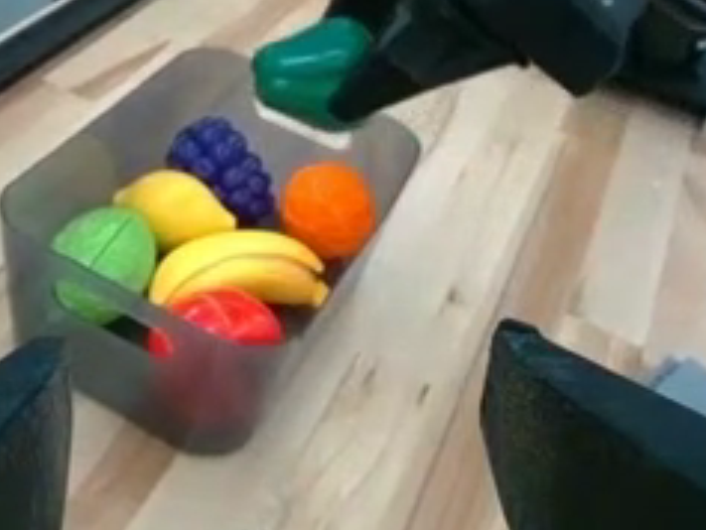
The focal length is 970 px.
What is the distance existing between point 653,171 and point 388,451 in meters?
0.350

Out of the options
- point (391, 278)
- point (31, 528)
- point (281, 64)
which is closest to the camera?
point (31, 528)

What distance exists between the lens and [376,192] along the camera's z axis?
1.707 feet

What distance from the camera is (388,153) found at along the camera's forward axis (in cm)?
51.0

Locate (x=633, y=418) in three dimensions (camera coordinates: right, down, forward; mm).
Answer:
(23, 13, 87)

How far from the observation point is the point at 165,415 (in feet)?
1.342

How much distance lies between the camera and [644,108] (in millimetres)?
775

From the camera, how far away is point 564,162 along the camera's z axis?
2.251 ft

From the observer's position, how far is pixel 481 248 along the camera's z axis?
58.9 centimetres

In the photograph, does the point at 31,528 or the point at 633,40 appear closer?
the point at 31,528

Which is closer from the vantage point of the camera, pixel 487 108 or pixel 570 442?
pixel 570 442

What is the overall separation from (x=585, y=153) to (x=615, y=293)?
14.7 cm

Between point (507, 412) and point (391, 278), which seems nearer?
point (507, 412)

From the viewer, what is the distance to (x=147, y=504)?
0.396 meters

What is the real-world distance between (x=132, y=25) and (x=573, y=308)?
36.0cm

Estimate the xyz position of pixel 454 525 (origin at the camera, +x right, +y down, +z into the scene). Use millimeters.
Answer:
(41, 111, 436)

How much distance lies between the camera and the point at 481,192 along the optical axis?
635 millimetres

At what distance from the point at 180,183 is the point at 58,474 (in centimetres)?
40.2

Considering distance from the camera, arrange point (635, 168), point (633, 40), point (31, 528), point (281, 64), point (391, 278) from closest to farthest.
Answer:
point (31, 528), point (281, 64), point (391, 278), point (635, 168), point (633, 40)

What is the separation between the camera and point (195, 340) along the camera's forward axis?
0.367 metres

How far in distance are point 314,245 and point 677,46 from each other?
16.03 inches

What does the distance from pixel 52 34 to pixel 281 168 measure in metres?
0.213

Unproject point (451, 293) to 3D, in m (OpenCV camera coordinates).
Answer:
(0.051, 0.015, 0.550)
